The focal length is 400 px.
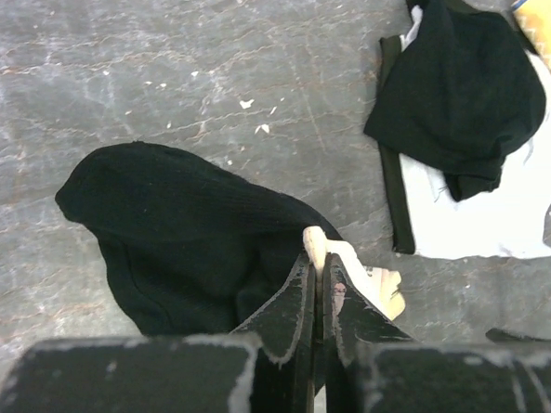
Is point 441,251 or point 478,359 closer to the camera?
point 478,359

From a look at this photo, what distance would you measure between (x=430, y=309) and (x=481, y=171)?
0.13 m

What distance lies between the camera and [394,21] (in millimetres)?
381

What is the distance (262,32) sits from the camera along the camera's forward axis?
35.0 centimetres

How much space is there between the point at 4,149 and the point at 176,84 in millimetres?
125

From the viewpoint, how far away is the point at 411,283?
34.6 cm

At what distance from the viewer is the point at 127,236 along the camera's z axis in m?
0.28

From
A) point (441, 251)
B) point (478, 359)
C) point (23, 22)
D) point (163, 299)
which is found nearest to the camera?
point (478, 359)

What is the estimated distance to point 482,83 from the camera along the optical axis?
1.071ft

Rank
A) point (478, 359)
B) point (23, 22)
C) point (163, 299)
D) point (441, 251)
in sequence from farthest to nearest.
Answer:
point (441, 251) → point (23, 22) → point (163, 299) → point (478, 359)

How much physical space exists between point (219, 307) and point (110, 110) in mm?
167

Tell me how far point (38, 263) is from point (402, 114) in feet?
0.98

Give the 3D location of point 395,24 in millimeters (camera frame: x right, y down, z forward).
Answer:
(117, -177, 381)

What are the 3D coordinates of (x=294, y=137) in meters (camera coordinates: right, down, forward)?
(0.017, -0.058, 0.342)

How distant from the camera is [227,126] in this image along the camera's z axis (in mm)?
332

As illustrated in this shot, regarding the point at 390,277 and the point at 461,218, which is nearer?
the point at 390,277

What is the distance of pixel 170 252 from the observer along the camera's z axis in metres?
0.28

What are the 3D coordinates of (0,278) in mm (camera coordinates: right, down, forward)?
(-179, 48, 286)

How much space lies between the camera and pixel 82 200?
27.7 centimetres

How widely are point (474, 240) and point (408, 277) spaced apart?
0.08 meters

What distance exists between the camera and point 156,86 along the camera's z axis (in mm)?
325

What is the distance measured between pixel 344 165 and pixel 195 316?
17.3 centimetres
